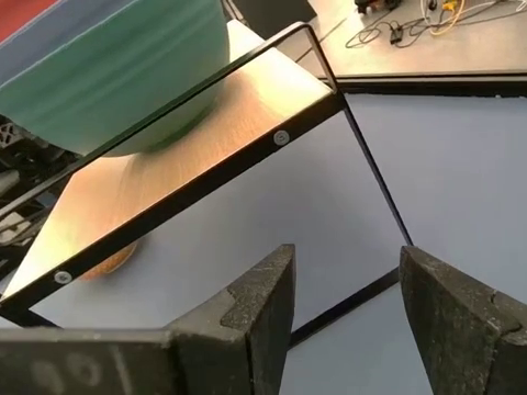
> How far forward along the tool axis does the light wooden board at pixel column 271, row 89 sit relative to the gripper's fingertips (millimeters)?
~138mm.
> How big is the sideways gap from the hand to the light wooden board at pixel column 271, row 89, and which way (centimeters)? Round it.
Left 4cm.
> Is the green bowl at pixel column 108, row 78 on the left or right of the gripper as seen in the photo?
Left.
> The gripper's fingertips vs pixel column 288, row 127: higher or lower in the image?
Lower.
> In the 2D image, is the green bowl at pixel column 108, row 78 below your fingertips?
No.
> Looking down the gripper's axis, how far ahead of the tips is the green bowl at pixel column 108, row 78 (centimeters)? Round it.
~9cm.
